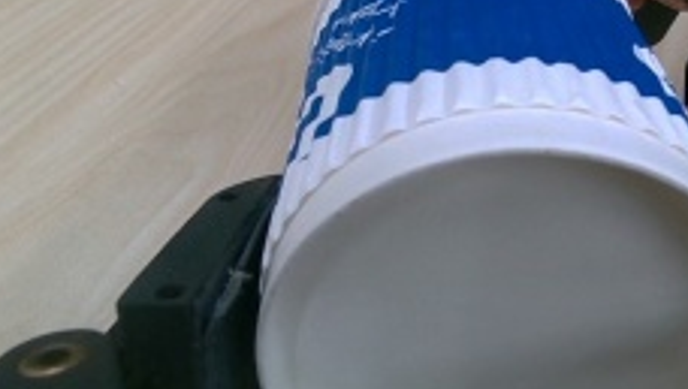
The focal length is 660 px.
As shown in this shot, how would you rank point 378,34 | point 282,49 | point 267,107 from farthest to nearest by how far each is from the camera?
point 282,49 > point 267,107 > point 378,34

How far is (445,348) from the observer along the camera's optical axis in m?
0.073

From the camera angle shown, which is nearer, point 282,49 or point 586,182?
point 586,182

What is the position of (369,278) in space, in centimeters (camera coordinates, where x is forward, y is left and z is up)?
(7.1, -0.3, -0.9)

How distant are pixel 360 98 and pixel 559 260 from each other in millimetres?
29

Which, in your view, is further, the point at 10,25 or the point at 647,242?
the point at 10,25

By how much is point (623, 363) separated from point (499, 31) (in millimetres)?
41

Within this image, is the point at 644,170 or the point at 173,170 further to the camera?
the point at 173,170

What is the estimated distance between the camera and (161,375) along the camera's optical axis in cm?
7.3

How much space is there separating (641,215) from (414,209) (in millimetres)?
23

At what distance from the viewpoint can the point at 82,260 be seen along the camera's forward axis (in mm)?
227

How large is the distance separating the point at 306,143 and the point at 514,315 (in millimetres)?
31

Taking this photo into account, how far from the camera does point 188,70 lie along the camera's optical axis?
282mm

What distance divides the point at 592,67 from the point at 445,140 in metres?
0.021

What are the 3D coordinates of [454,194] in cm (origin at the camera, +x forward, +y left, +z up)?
(6.5, -1.1, 0.0)

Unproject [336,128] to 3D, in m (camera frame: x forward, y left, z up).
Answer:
(0.075, 0.001, 0.008)

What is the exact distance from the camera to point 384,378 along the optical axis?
0.076 metres

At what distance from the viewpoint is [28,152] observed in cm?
24.8

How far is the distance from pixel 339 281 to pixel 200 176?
0.622 ft

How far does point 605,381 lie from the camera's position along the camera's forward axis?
7.3cm

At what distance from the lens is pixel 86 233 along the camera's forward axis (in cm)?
23.3

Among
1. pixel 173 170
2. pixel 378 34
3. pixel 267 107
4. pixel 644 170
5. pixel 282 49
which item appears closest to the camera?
pixel 644 170

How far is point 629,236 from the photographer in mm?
65
